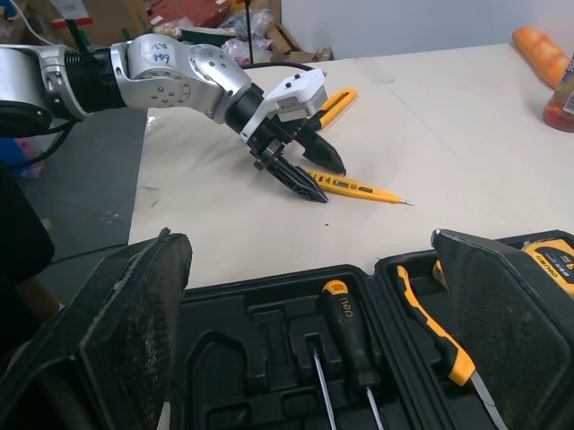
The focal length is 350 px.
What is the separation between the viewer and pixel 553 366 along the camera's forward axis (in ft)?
0.188

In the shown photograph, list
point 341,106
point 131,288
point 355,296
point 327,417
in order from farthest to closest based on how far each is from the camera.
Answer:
1. point 341,106
2. point 355,296
3. point 327,417
4. point 131,288

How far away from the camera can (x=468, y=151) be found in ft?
1.472

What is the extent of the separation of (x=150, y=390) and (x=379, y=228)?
1.014ft

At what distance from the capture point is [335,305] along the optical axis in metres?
0.262

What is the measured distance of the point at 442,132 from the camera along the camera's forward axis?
48.5 cm

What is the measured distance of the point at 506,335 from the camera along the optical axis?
0.069 m

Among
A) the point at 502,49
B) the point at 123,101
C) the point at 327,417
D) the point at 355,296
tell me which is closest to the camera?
the point at 327,417

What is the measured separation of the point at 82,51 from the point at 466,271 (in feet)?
1.253

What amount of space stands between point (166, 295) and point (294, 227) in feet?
0.918

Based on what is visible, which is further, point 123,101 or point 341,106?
point 341,106

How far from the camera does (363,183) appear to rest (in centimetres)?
40.2

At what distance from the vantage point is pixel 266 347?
0.251 meters

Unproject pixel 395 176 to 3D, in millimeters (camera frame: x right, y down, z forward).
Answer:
(126, -45, 414)

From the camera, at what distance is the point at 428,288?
28.2 cm

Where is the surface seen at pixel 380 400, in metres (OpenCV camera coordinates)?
(0.059, 0.118, 0.220)

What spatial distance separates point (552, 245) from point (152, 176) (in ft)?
1.361

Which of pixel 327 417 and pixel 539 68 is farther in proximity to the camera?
pixel 539 68

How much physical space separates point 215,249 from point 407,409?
20.9 cm

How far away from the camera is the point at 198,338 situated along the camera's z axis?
253mm

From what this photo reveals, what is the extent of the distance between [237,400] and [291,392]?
0.036 meters

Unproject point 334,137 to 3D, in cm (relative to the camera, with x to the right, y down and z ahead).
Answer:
(6.3, -10.4, 47.7)

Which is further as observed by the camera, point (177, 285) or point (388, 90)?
point (388, 90)
